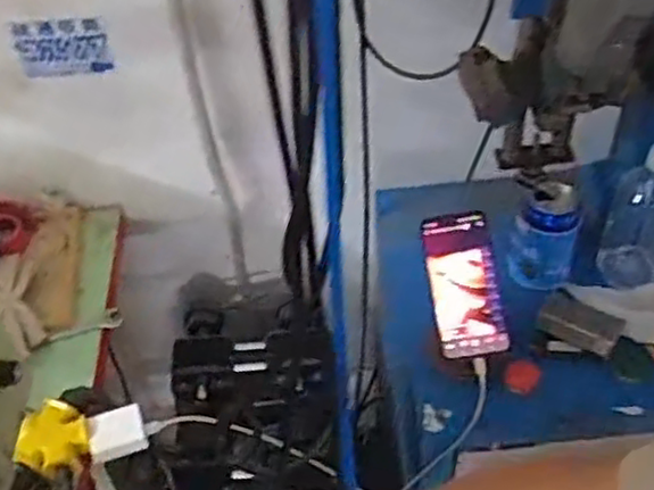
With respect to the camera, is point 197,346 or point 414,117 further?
point 197,346

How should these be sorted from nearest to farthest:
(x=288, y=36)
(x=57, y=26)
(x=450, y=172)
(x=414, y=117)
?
1. (x=288, y=36)
2. (x=57, y=26)
3. (x=414, y=117)
4. (x=450, y=172)

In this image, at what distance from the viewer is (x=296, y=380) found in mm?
1262

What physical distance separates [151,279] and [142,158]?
24.9 cm

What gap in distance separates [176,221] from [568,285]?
0.609m

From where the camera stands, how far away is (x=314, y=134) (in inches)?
19.86

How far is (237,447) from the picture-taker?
1161 millimetres

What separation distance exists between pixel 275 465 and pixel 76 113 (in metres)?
0.577

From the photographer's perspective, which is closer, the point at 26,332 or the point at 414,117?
the point at 26,332

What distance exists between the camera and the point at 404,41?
42.62 inches

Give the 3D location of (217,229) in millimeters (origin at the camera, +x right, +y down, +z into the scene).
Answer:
(-178, -26, 1288)

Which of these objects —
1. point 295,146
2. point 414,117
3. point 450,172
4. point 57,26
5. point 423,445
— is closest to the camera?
point 295,146

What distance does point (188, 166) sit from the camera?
1192mm

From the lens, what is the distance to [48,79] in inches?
41.41

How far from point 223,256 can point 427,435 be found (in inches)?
22.37

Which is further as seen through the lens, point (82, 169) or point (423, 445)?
point (82, 169)

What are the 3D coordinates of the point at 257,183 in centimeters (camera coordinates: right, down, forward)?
(-10.8, -9.6, 123.6)

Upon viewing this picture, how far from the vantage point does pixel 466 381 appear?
2.964 ft

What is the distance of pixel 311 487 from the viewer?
1.127m

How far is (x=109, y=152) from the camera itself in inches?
45.38

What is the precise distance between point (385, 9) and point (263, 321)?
0.551m

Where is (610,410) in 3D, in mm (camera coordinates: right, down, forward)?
(319, 187, 899)

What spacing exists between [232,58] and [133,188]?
11.20 inches
